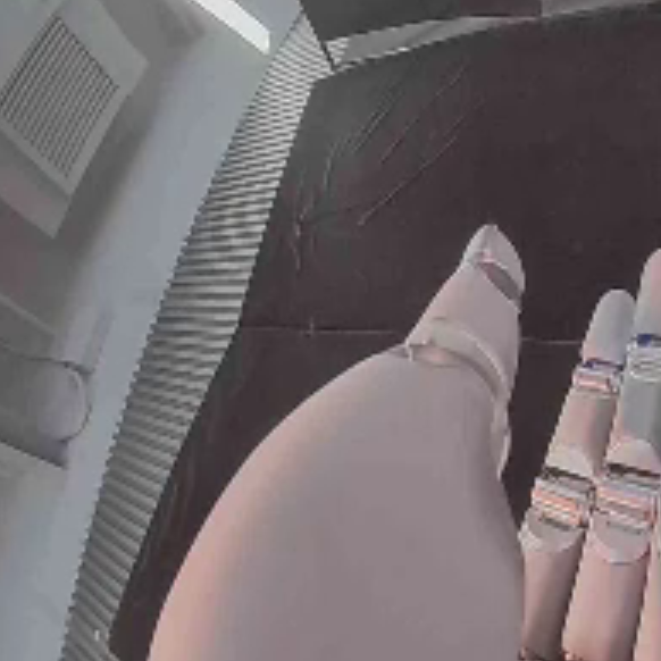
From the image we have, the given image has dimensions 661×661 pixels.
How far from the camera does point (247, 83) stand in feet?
7.186

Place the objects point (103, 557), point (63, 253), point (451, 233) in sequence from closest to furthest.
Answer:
point (451, 233)
point (103, 557)
point (63, 253)

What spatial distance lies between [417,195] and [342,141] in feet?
1.260

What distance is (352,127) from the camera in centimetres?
132.6

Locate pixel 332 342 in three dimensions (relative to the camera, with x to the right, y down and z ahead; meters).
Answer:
(0.004, 0.022, 1.094)

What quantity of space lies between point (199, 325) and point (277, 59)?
115.0 centimetres

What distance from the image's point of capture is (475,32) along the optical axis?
1120mm

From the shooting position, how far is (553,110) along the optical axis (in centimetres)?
86.3

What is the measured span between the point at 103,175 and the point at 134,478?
1337 mm

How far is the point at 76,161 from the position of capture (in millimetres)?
2210

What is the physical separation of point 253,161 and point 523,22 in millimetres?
1142

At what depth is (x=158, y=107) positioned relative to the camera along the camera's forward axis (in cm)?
235.9

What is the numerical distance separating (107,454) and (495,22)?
1770 mm

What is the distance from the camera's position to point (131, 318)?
6.351ft

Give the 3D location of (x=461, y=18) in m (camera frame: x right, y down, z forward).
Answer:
(0.307, -0.670, 1.106)

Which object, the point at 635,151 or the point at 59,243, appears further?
the point at 59,243

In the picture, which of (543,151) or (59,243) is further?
(59,243)

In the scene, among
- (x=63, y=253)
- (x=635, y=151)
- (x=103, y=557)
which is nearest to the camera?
(x=635, y=151)

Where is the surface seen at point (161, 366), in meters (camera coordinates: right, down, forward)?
(-0.637, 0.095, 1.731)

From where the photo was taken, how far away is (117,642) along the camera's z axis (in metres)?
1.058

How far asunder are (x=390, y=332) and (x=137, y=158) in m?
1.833

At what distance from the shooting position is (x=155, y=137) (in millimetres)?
2277

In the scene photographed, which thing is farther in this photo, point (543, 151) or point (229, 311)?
point (229, 311)
